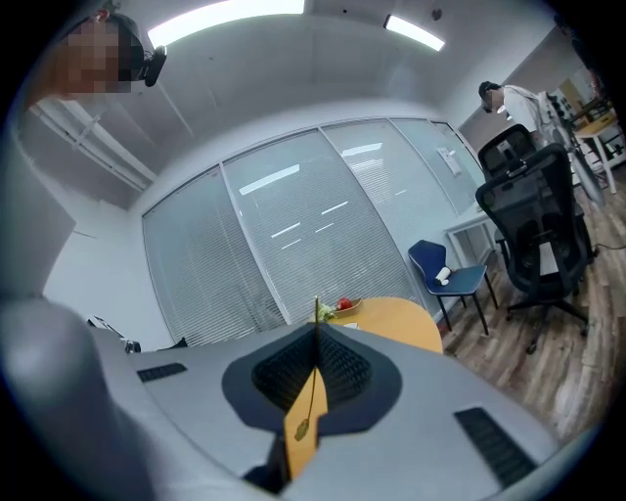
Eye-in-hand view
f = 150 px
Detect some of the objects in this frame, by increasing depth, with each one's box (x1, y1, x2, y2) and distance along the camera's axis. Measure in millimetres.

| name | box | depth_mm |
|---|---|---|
| red fruit | [337, 297, 352, 310] | 794 |
| wooden bowl | [335, 298, 363, 318] | 808 |
| green vegetable | [310, 303, 335, 322] | 836 |

